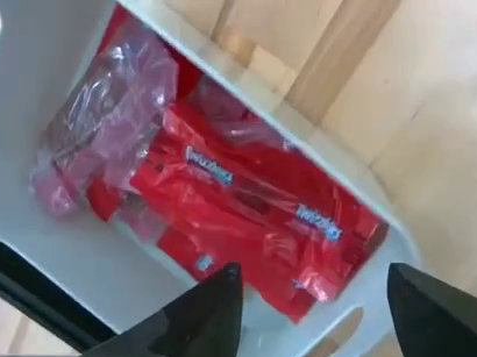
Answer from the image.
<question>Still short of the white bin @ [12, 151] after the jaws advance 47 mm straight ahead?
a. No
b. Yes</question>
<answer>b</answer>
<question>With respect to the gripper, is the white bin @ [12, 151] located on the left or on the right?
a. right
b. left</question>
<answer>b</answer>
